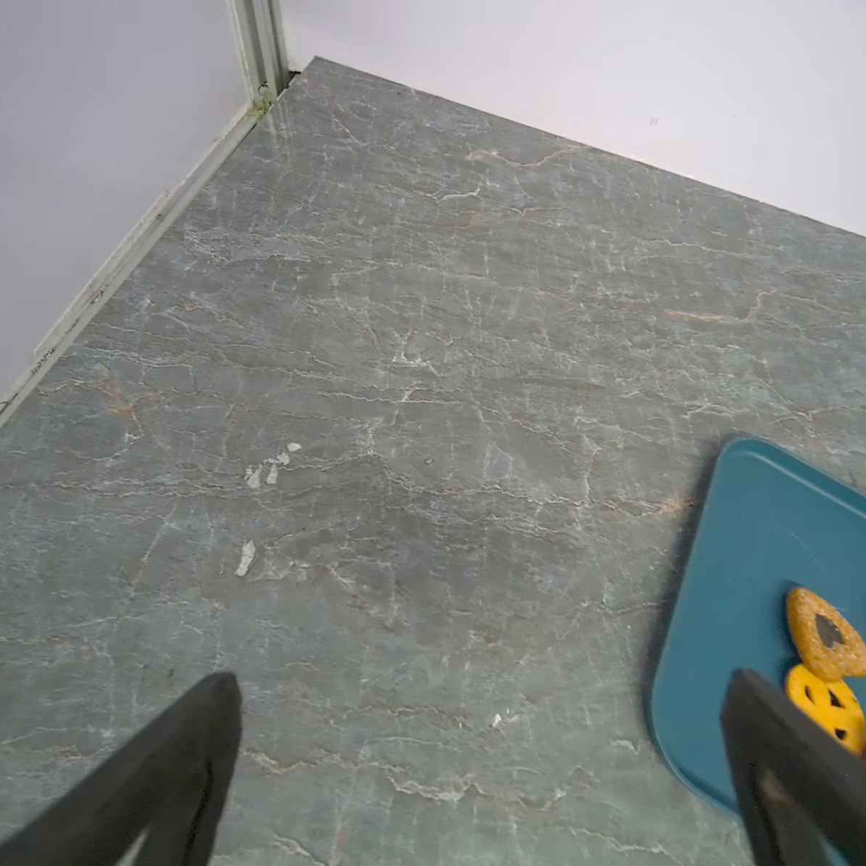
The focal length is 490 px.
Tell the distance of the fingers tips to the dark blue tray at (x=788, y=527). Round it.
32 cm from the fingertips.

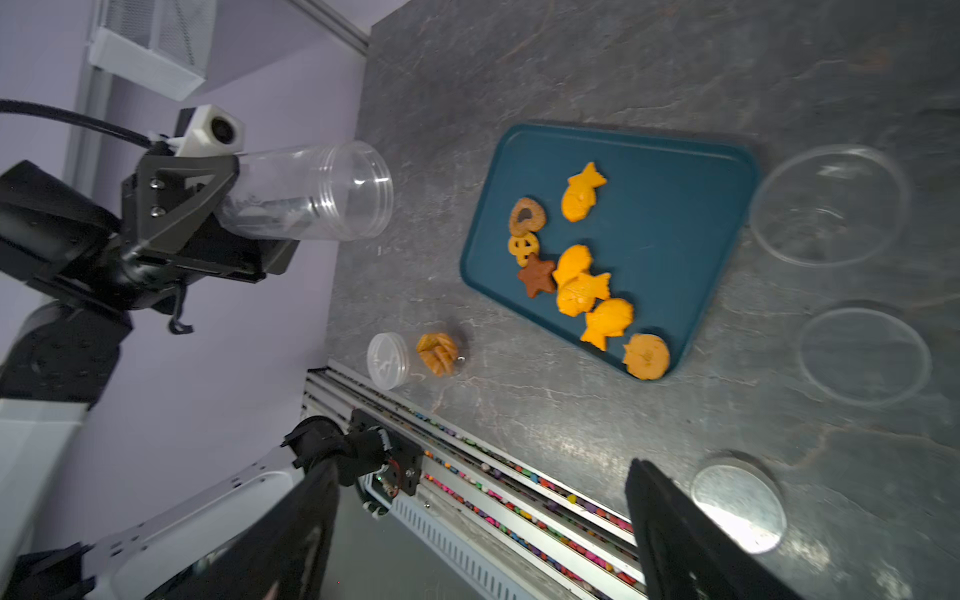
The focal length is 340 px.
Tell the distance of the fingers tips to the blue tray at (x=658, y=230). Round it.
33 cm from the fingertips.

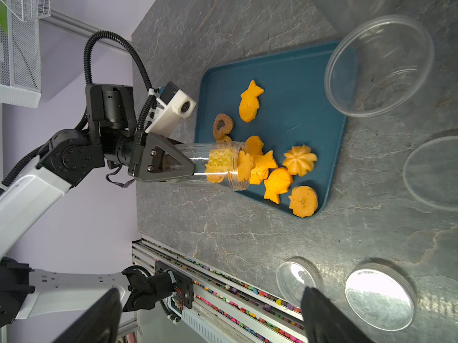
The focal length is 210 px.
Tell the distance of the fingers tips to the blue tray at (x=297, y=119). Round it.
29 cm from the fingertips.

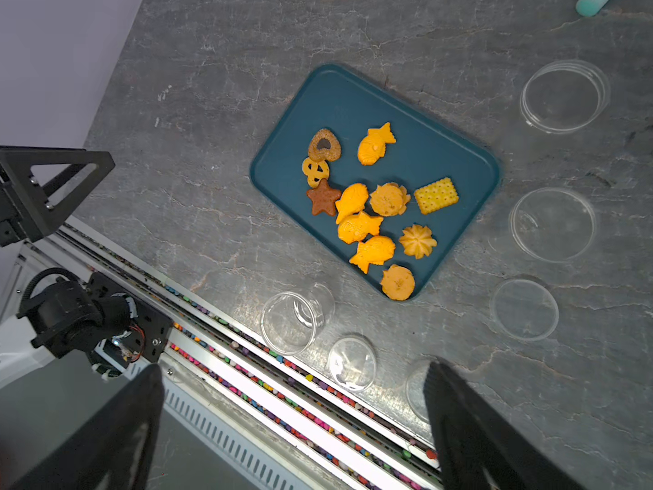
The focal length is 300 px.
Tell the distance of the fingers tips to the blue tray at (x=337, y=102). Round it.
44 cm from the fingertips.

